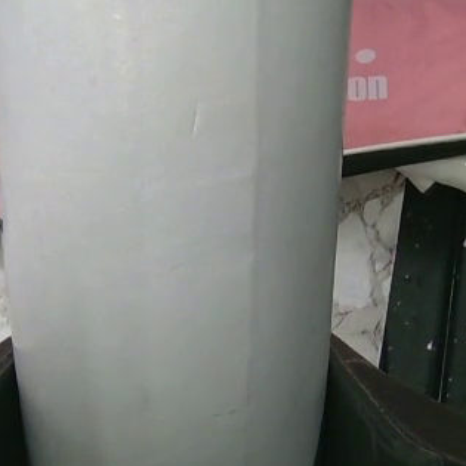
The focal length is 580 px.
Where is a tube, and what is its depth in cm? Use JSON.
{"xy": [170, 201], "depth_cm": 7.9}
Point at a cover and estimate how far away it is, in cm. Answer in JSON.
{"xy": [451, 68], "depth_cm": 30.3}
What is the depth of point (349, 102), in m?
0.309
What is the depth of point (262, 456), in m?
0.095
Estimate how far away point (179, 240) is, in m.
0.081
